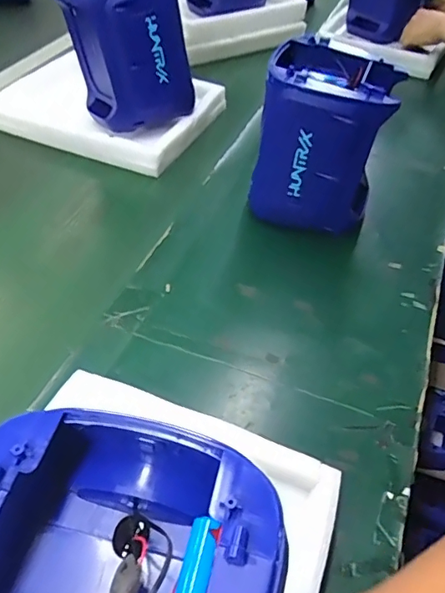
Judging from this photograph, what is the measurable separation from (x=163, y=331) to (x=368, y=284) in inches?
11.90

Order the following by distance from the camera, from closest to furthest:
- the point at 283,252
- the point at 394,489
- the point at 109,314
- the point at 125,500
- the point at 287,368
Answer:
the point at 125,500 → the point at 394,489 → the point at 287,368 → the point at 109,314 → the point at 283,252

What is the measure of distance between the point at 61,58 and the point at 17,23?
751 mm

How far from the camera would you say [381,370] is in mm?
585

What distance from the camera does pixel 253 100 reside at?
101.2cm

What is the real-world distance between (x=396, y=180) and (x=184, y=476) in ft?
2.52

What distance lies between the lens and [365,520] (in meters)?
0.47

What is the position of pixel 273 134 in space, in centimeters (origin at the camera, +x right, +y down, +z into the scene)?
(6.9, -21.7, 67.6)

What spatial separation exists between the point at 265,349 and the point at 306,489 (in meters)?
0.19

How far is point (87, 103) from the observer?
0.96 meters

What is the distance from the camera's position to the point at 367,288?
0.70 m

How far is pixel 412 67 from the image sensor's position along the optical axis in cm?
116.9

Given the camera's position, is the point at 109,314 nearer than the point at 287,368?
No

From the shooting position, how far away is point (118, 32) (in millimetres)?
792

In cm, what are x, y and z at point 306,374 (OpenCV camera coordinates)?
(10.0, 9.3, 58.1)

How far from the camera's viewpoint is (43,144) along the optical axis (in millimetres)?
920

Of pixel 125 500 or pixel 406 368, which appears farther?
pixel 406 368

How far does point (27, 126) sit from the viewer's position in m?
0.91

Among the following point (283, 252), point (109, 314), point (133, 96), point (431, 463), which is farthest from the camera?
point (431, 463)

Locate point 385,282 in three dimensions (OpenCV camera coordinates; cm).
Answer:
(23.4, -2.0, 70.7)

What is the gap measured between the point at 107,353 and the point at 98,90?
0.56 metres

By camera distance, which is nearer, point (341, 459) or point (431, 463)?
point (341, 459)

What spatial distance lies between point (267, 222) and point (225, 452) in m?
0.54
